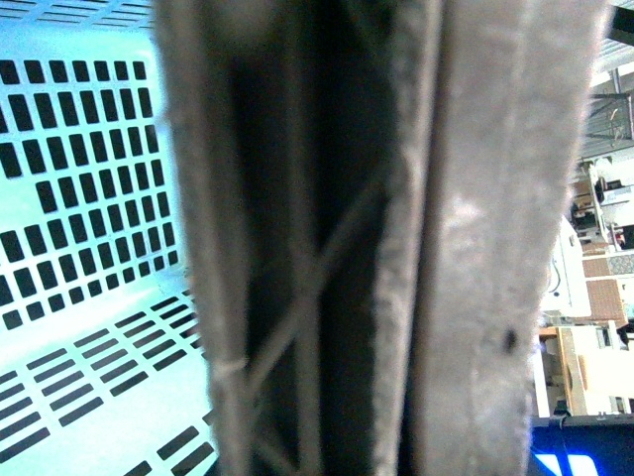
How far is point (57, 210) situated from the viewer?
258 mm

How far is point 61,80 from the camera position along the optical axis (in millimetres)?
235

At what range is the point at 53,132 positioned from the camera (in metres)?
0.244

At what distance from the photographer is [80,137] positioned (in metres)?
0.252

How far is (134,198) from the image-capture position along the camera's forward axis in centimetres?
29.0

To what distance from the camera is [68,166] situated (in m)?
0.251

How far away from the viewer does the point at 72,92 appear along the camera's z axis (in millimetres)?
241

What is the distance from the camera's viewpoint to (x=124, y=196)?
0.282m
